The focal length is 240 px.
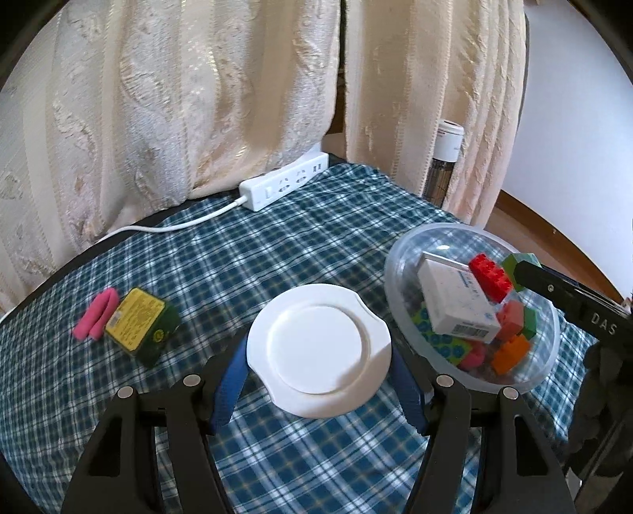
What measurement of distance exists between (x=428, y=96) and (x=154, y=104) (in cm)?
47.8

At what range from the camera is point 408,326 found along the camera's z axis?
17.9 cm

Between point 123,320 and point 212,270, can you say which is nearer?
point 123,320

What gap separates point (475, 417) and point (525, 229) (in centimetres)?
248.4

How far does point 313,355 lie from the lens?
102 millimetres

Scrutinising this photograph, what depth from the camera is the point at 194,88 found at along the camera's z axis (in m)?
0.235

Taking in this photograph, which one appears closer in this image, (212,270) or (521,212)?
(212,270)

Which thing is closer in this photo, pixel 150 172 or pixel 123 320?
pixel 123 320

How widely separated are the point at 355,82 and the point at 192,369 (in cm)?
55.5

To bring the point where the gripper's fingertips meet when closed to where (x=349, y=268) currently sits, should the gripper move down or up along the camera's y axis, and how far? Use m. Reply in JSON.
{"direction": "up", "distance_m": 0.034}

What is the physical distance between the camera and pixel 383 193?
1.291 feet

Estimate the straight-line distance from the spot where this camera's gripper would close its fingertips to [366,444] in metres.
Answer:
0.103

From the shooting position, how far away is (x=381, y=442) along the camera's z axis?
0.143m

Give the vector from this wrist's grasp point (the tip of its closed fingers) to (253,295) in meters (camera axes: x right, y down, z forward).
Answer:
(-0.065, -0.007, 0.111)

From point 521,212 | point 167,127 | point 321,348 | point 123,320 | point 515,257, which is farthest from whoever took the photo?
point 521,212

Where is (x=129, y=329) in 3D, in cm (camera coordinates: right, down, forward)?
(-17.5, 5.7, 17.1)

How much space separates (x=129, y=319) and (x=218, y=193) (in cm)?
27.2

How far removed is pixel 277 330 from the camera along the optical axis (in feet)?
0.353

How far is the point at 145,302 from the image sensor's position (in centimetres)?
19.3

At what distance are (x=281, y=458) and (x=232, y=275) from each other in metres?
0.193

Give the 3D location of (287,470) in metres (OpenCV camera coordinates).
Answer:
(-0.022, 0.145, 0.128)

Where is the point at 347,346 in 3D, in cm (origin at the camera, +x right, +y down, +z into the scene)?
(1.3, 3.5, 10.4)

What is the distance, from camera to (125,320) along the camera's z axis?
6.96 inches

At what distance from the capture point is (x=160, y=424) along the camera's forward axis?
5.8cm

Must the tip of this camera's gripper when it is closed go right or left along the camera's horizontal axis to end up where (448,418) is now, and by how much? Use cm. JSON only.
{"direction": "right", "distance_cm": 3.9}

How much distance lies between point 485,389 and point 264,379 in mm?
159

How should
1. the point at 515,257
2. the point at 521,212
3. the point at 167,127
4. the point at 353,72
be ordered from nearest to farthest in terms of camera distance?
1. the point at 515,257
2. the point at 167,127
3. the point at 353,72
4. the point at 521,212
